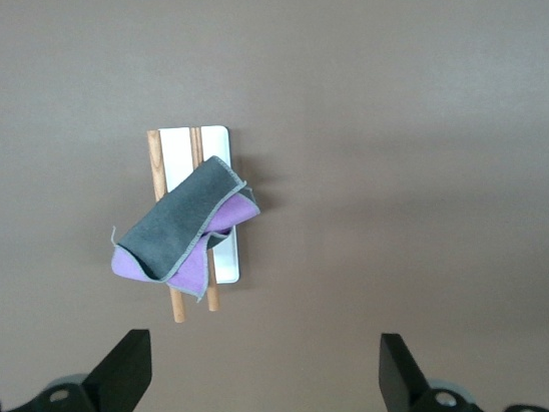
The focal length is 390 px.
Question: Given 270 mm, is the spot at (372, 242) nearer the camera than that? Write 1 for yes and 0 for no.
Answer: 0

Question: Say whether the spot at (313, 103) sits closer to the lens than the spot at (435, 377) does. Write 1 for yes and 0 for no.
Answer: 1

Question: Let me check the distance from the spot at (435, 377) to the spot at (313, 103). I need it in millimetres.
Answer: The spot at (435, 377) and the spot at (313, 103) are 502 mm apart.

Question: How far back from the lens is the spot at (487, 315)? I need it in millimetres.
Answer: The distance from the camera to the spot at (487, 315) is 626 mm.

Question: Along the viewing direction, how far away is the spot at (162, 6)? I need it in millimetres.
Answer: The spot at (162, 6) is at a depth of 537 mm.

